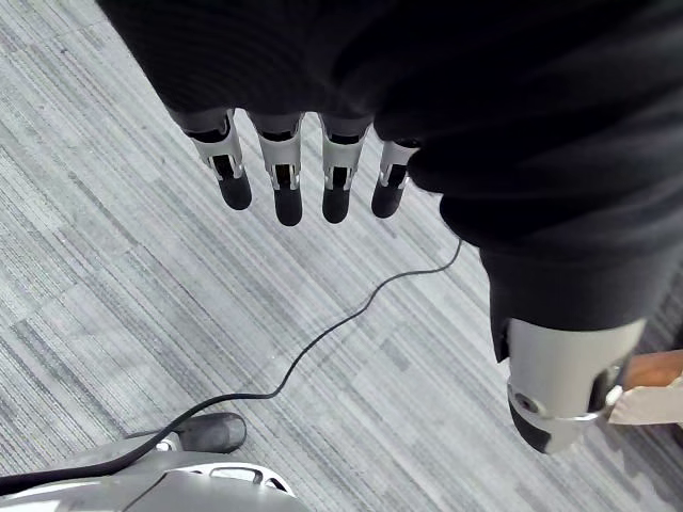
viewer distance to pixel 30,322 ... 52 cm
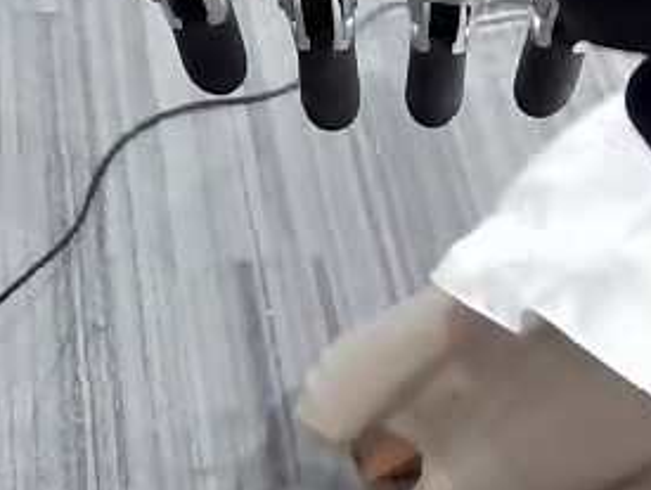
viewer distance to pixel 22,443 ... 63 cm
